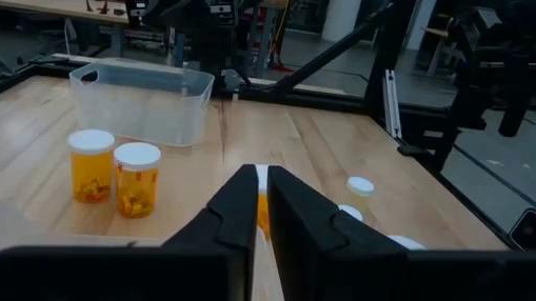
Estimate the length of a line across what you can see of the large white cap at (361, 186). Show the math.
Physical size ~ 2.8 cm
Opposite edges: (348, 180), (373, 192)
Size in the image = sqrt((373 - 348)**2 + (192 - 180)**2) = 28 px
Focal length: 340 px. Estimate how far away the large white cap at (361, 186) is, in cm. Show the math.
Depth = focal length * physical size / size in the image = 340 * 2.8 / 28 = 34.0 cm
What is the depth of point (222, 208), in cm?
7.4
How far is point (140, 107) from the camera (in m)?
0.503
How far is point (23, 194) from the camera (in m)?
0.364
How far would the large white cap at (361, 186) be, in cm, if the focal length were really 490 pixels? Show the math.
Depth = focal length * physical size / size in the image = 490 * 2.8 / 28 = 49.0 cm
